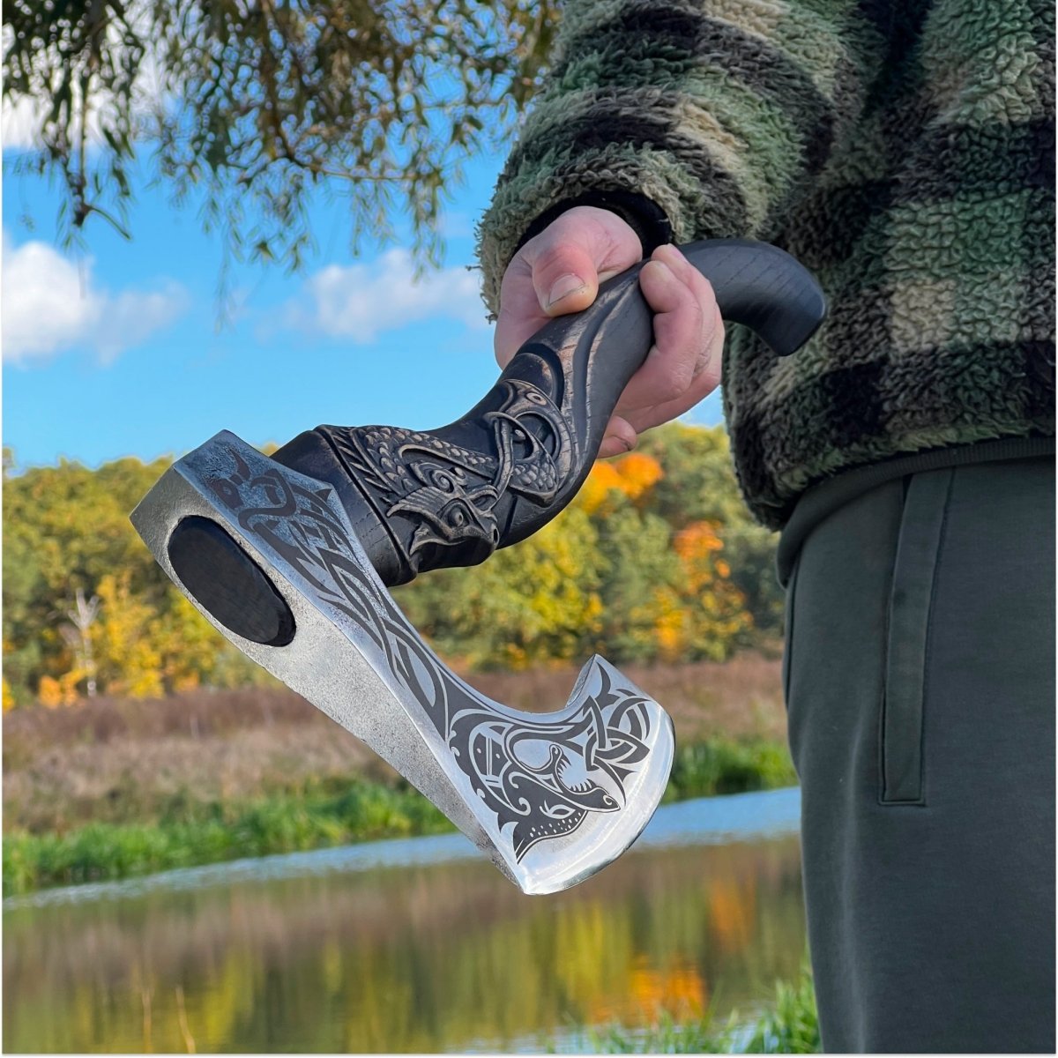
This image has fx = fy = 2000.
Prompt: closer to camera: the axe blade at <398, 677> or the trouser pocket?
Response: The axe blade

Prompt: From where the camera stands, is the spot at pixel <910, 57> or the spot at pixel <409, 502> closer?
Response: The spot at pixel <409, 502>

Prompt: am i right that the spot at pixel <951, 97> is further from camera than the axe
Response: Yep

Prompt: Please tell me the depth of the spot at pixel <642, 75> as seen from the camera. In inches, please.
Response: About 34.1 inches

